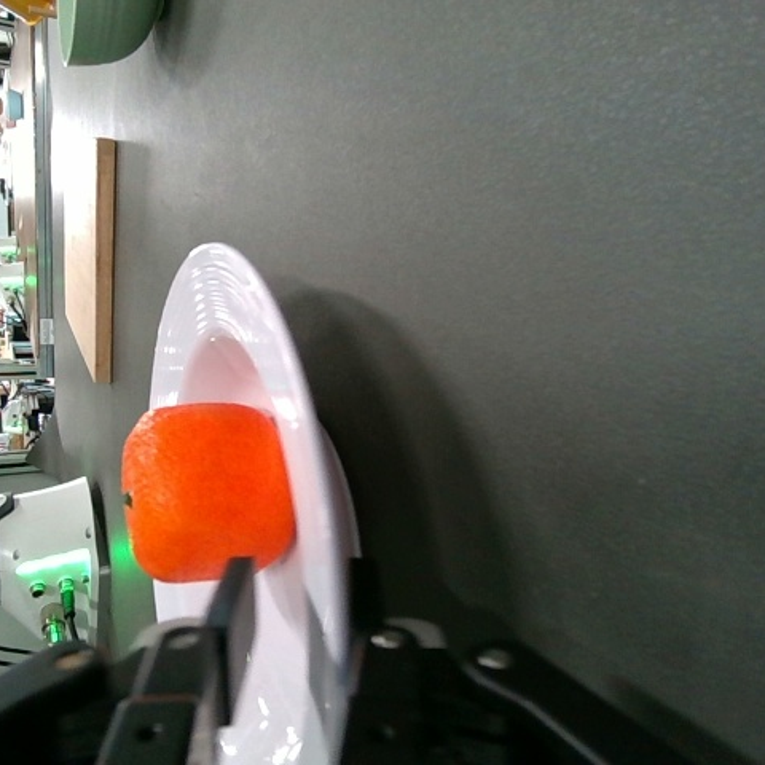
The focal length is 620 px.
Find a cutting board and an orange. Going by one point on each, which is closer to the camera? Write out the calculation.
Cutting board: at (90, 192), depth ≈ 62.1 cm
Orange: at (203, 470), depth ≈ 18.9 cm
Depths: 18.9 < 62.1
Answer: orange
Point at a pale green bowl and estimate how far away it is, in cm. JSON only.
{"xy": [101, 31], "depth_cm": 36.9}
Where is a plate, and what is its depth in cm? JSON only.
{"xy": [223, 346], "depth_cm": 23.1}
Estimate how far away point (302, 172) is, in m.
0.228
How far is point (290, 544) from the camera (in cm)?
20.8
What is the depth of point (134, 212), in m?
0.500
